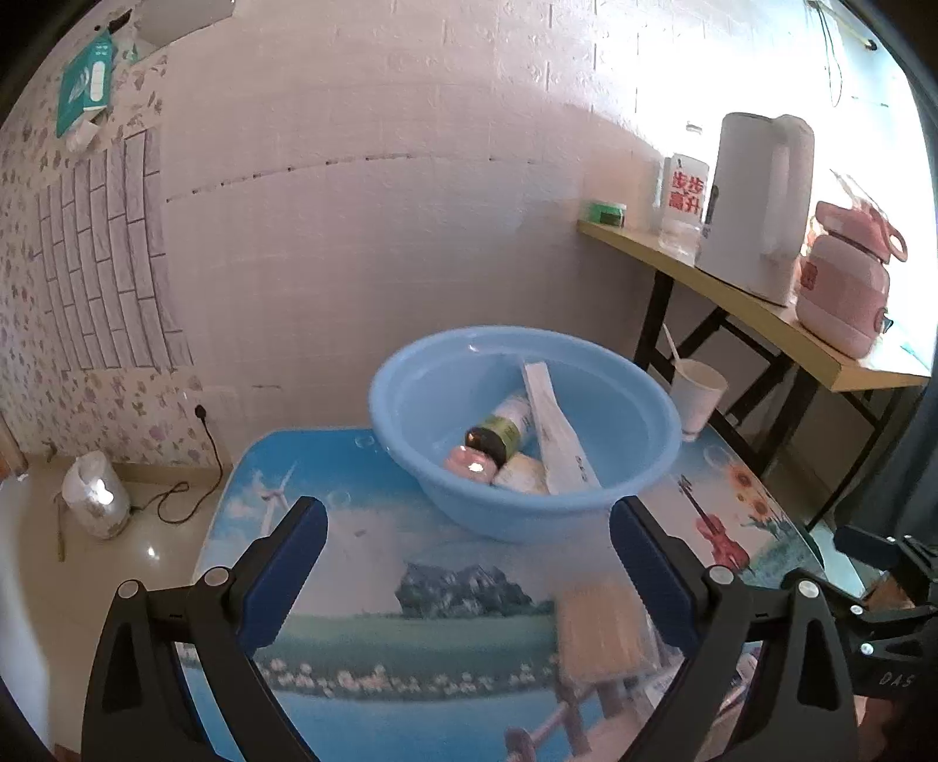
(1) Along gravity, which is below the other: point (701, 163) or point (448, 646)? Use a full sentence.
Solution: The one that's lower is point (448, 646).
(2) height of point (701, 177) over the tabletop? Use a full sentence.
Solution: Relative to the tabletop, the height of point (701, 177) is 324 mm.
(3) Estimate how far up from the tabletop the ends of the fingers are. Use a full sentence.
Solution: The fingertips are 141 mm off the tabletop.
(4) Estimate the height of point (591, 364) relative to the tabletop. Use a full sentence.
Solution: Point (591, 364) is 79 mm above the tabletop.
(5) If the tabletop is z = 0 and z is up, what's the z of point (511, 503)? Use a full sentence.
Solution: Measured up from the tabletop, point (511, 503) is at 95 mm.
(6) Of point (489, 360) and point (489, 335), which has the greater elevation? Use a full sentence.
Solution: Of point (489, 360) and point (489, 335), point (489, 335) is higher.
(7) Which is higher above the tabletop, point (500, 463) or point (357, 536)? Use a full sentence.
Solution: Of point (500, 463) and point (357, 536), point (500, 463) is higher.
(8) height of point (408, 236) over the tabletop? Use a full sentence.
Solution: Relative to the tabletop, the height of point (408, 236) is 152 mm.
